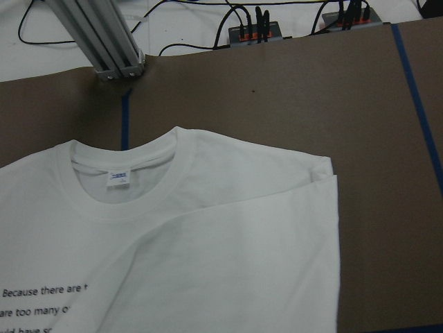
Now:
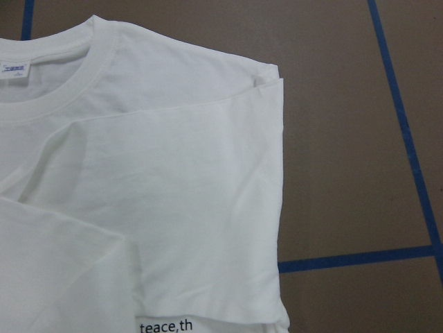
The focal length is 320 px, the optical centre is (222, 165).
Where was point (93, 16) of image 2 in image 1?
[176, 127]
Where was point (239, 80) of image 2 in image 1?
[298, 173]
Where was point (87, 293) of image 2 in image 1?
out of view
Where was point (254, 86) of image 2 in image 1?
[311, 180]
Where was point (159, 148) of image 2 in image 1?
[234, 238]
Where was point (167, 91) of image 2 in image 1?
[237, 187]
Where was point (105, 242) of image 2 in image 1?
[196, 320]
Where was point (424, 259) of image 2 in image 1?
out of view
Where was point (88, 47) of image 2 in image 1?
[173, 153]
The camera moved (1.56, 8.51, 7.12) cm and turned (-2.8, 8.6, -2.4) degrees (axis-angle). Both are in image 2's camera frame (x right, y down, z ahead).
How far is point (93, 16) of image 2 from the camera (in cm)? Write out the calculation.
Match in image 1: (176, 127)
Lens distortion: small
Corrected for the turn = (176, 127) rotated by (2.8, -8.6, 2.4) degrees = (127, 106)
Shift in y = 106 - 16 = 90 px
Pixels from centre = 106 - 165 = -59 px
Depth = (focal length * move down - pixels from centre * move ahead) / shift = (320 * 8.51 - (-59) * 7.12) / 90 = (2723.2 - (-420.08)) / 90 = 3143.28 / 90 = 34.9 cm
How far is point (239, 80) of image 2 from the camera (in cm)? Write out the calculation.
Match in image 1: (298, 173)
Lens distortion: small
Corrected for the turn = (298, 173) rotated by (2.8, -8.6, 2.4) degrees = (249, 159)
Shift in y = 159 - 80 = 79 px
Pixels from centre = 159 - 165 = -6 px
Depth = (focal length * move down - pixels from centre * move ahead) / shift = (320 * 8.51 - (-6) * 7.12) / 79 = (2723.2 - (-42.72)) / 79 = 2765.92 / 79 = 35.0 cm
